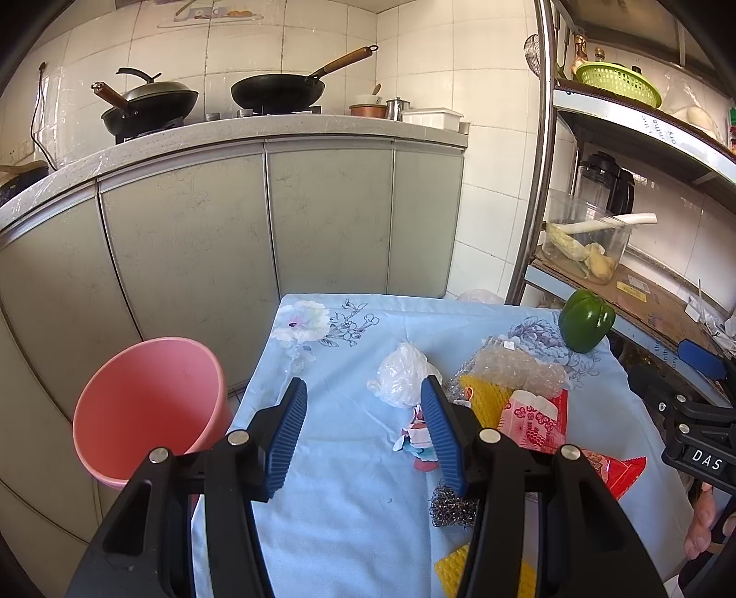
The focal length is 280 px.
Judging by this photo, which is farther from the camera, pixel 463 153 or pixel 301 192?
pixel 463 153

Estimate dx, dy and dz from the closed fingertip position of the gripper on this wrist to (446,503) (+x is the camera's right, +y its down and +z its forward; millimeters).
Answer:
(53, 94, 22)

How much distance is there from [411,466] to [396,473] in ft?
0.048

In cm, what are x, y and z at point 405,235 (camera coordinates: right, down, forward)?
(13.3, -26.3, 94.9)

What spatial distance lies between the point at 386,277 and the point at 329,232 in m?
0.306

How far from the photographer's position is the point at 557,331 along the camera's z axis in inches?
14.75

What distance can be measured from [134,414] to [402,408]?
380 mm

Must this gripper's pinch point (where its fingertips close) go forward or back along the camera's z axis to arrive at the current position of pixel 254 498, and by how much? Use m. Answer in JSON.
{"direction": "back", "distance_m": 0.068}

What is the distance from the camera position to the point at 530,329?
1.234ft

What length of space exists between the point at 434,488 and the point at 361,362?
6.49 inches

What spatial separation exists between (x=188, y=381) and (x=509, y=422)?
0.405 metres

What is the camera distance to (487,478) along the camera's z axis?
0.206ft

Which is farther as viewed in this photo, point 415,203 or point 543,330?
point 415,203

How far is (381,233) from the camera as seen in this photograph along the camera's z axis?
879mm

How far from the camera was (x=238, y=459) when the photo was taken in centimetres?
6.7

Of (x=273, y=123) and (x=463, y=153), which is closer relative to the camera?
(x=273, y=123)

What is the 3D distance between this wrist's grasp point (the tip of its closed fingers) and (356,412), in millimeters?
147

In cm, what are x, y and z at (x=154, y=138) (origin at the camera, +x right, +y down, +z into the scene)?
(-41.6, -34.1, 35.9)

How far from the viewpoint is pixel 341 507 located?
0.182 metres

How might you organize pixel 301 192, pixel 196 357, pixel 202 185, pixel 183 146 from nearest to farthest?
pixel 196 357, pixel 183 146, pixel 202 185, pixel 301 192

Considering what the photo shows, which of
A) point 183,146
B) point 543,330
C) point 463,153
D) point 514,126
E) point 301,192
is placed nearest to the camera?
point 543,330

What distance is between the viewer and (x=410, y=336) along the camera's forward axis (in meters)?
0.360

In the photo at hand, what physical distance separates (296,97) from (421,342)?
808mm

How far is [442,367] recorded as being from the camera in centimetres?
31.6

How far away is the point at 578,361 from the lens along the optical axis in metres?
0.320

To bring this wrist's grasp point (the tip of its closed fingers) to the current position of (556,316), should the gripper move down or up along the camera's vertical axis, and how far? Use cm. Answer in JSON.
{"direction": "up", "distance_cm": 2.6}

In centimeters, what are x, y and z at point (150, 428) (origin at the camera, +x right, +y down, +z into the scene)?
(-33.5, 18.2, 31.6)
